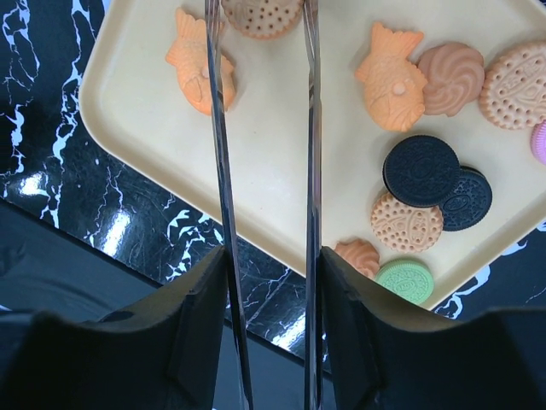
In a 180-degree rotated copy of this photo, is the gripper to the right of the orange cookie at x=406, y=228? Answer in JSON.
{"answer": "yes"}
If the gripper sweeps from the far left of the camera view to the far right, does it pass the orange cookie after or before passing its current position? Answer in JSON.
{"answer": "after"}
